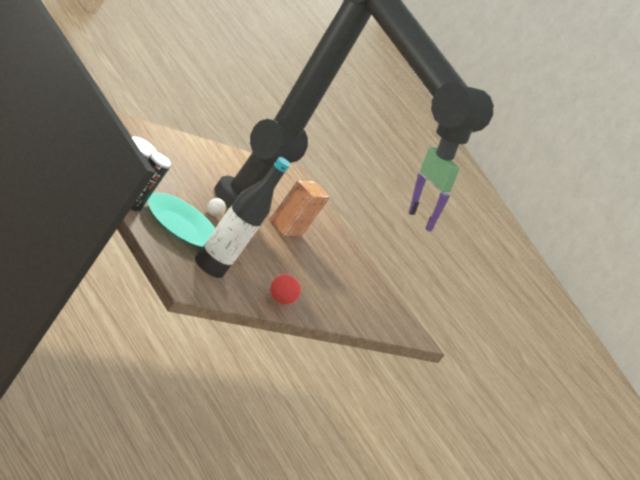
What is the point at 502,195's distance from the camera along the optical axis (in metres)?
7.61

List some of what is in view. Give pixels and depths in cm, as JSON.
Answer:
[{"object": "bottle", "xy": [240, 223], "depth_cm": 339.4}, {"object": "box", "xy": [299, 208], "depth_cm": 384.7}]

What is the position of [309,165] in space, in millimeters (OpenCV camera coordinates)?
(-42, -301, 6375)

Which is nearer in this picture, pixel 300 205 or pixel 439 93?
pixel 439 93

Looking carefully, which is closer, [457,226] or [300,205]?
[300,205]

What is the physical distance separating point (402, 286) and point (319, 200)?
2103 mm

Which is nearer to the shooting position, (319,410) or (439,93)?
(439,93)

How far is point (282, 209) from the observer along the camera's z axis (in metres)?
3.87

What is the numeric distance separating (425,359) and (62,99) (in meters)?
1.18

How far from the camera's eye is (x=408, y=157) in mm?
7248

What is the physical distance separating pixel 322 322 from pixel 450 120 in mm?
562

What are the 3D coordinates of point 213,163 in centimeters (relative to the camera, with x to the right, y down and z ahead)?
(-26.8, -19.2, 397.4)

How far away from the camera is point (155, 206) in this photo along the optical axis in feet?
11.60

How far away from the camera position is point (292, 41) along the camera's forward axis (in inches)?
300.26

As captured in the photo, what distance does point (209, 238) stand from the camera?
3.44 meters

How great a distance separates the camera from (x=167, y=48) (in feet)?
21.27

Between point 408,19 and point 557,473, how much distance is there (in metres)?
2.34

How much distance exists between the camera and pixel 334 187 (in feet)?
20.81
